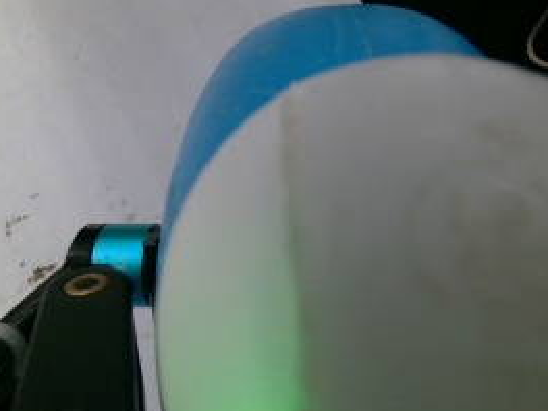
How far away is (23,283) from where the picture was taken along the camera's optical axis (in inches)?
9.73

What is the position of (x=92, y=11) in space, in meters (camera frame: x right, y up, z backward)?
(-0.113, 0.122, -0.283)

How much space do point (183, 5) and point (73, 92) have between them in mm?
86

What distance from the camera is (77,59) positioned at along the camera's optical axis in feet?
0.906

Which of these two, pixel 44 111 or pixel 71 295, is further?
pixel 44 111

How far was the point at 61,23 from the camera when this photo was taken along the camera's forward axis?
0.283 meters

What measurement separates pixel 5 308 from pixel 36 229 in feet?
0.142

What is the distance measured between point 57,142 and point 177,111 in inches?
2.81

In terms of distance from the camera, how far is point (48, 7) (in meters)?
0.286

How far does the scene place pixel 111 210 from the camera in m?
0.253

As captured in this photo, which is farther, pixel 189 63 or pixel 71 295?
pixel 189 63

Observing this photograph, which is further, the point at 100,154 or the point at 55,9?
the point at 55,9

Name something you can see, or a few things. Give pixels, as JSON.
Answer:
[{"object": "white cap", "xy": [457, 266]}]

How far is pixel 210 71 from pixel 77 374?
0.229 meters

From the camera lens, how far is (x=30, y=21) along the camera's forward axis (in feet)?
0.934

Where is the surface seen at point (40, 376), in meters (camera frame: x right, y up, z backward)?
(-0.032, -0.023, -0.063)

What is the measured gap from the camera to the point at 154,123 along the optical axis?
0.263 metres

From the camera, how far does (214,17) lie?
0.908ft
